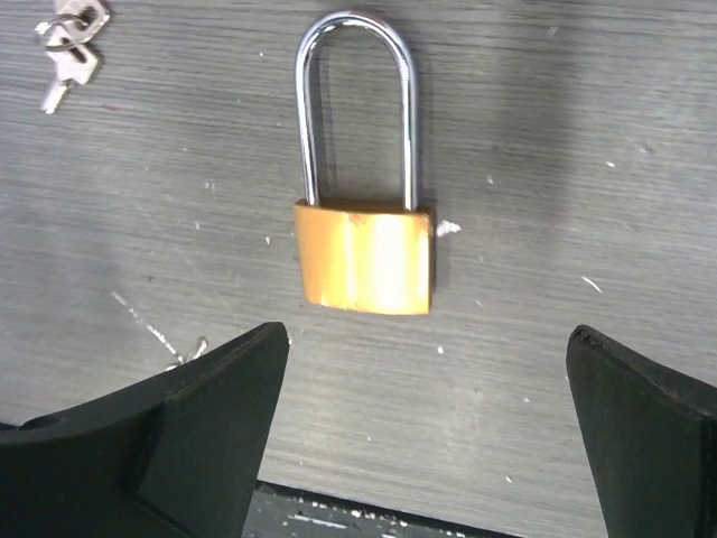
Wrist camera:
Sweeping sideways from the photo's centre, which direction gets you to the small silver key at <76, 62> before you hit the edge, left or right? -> left
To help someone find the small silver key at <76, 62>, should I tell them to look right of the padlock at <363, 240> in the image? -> no
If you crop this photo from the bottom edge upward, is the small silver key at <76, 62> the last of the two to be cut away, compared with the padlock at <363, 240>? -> yes
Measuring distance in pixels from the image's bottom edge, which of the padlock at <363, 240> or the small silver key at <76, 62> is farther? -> the small silver key
